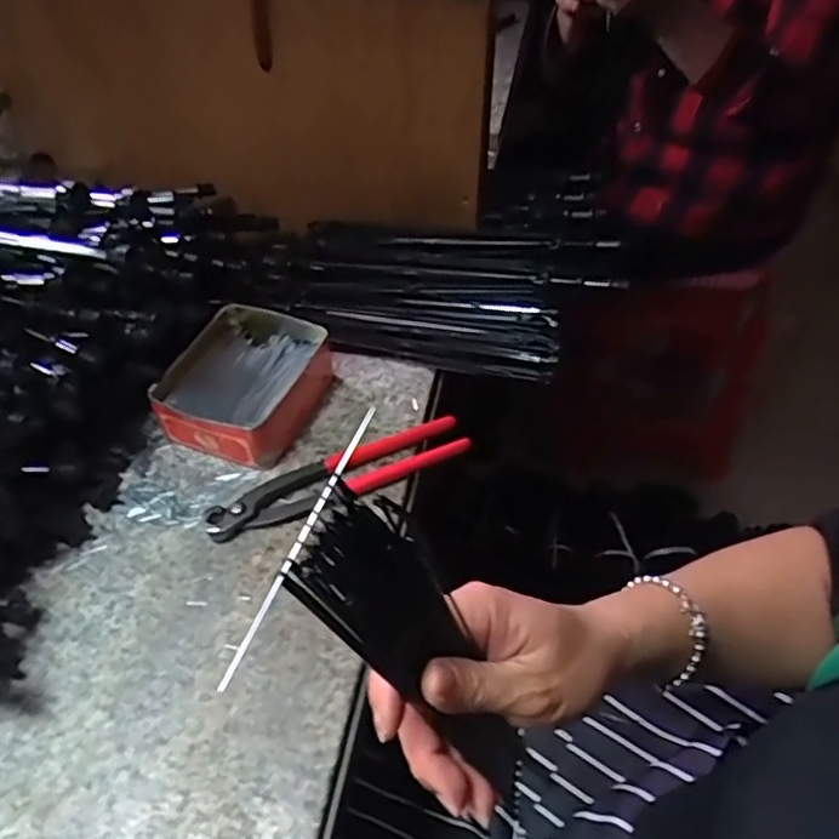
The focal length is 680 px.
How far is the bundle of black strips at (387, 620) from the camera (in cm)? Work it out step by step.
Opposite edges: (304, 545), (520, 753)
True size parallel to the image plane ≈ 11.0 cm
Apparent size = √((520 − 304)² + (753 − 545)²) = 300 px
Distance = focal length × true size / apparent size = 680 × 11.0 / 300 = 24.9 cm
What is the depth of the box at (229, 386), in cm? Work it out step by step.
Opposite edges: (173, 361), (315, 412)
True size parallel to the image plane ≈ 11.8 cm
Apparent size = √((315 − 173)² + (412 − 361)²) = 151 px
Distance = focal length × true size / apparent size = 680 × 11.8 / 151 = 53.1 cm
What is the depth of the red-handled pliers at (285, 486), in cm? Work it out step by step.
Opposite edges: (205, 530), (464, 436)
True size parallel to the image plane ≈ 20.1 cm
Apparent size = √((464 − 205)² + (530 − 436)²) = 276 px
Distance = focal length × true size / apparent size = 680 × 20.1 / 276 = 49.5 cm
